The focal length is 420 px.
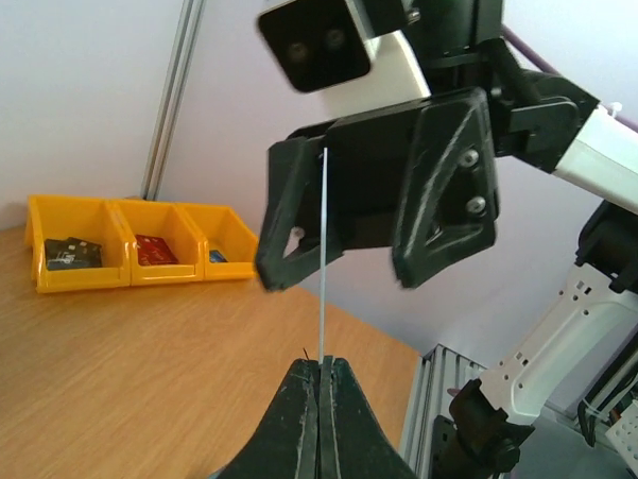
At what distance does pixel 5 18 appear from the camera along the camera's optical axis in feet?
1.72

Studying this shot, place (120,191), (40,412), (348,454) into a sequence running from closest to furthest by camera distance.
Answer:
(348,454)
(40,412)
(120,191)

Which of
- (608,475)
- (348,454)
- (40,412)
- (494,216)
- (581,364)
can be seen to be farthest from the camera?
(581,364)

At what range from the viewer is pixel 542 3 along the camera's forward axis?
2.036 ft

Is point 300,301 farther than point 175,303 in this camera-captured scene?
Yes

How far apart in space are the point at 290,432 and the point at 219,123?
87.1 cm

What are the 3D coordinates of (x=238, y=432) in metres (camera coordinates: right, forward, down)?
(-0.099, 0.508, 0.236)

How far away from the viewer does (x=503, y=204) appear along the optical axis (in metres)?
0.73

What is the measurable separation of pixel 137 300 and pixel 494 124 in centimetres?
57.1

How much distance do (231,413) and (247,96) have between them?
59.2 centimetres

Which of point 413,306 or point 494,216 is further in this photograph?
point 413,306

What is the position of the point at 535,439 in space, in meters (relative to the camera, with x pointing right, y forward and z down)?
(0.365, 0.701, 0.336)

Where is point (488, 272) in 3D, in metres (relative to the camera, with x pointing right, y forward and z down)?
(0.318, 0.779, 0.061)

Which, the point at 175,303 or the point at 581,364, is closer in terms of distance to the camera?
the point at 175,303

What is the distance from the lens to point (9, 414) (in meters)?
0.42

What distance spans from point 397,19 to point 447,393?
69.4 cm

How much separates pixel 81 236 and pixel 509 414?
0.69 m

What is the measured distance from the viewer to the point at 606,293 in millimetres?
416

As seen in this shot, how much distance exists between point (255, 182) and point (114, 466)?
58.2cm

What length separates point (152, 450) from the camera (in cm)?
44.8

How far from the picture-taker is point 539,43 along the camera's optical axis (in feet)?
2.09

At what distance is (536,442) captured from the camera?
2.276ft

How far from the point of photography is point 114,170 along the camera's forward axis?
834 millimetres
